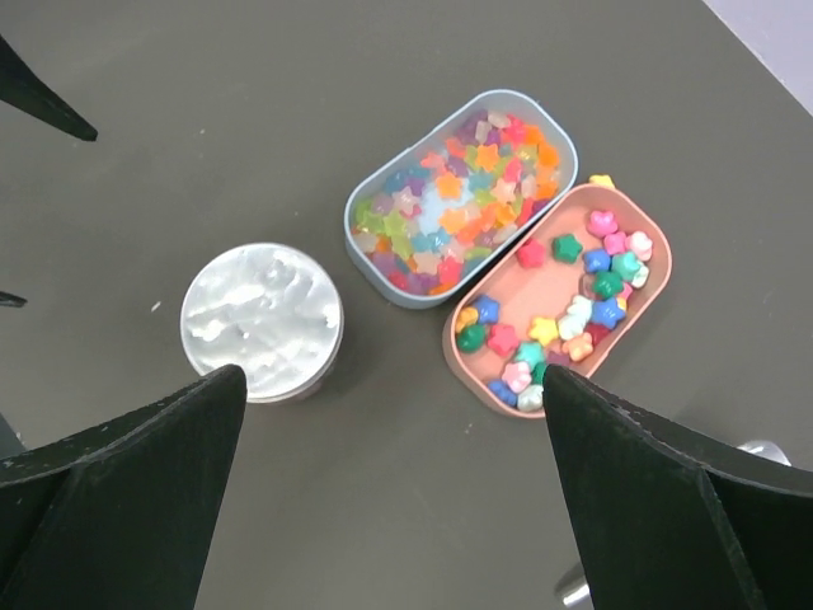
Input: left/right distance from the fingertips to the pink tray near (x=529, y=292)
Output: Right by 10.1cm.
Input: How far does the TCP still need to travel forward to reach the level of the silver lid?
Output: Roughly 8.9cm.
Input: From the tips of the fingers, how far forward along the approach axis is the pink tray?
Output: Roughly 18.1cm.
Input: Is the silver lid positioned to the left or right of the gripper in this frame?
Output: Left.
